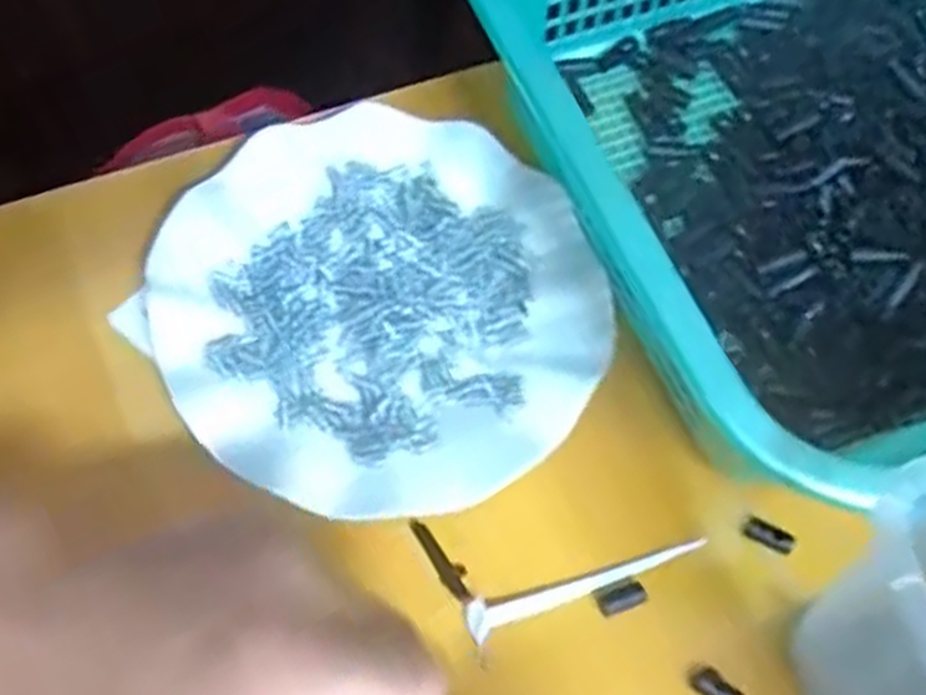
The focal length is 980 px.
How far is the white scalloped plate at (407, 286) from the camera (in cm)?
40.9
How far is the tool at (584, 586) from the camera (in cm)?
38.2
